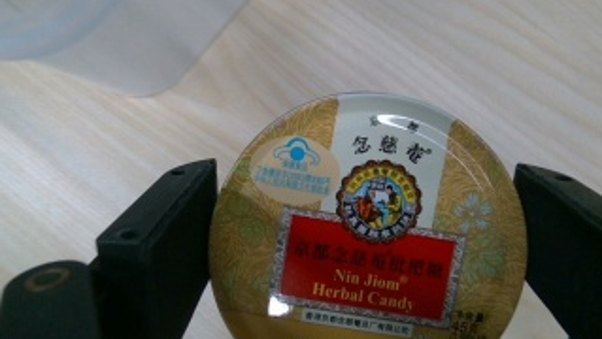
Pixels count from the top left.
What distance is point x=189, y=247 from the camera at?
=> 8.2 centimeters.
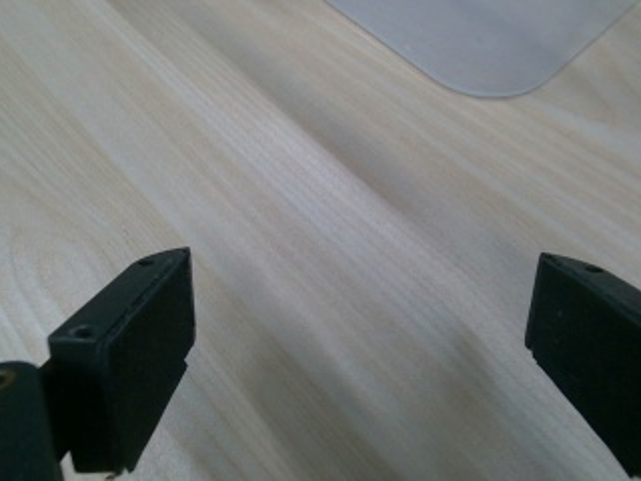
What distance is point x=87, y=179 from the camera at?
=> 14.2 centimeters.
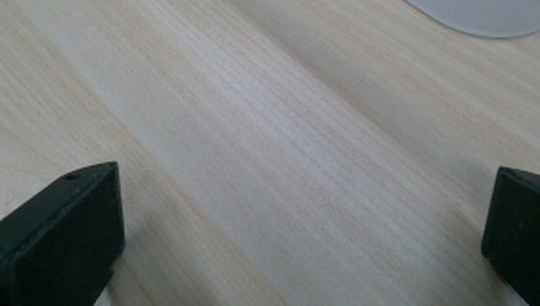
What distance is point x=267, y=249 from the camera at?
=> 9.7 centimeters.
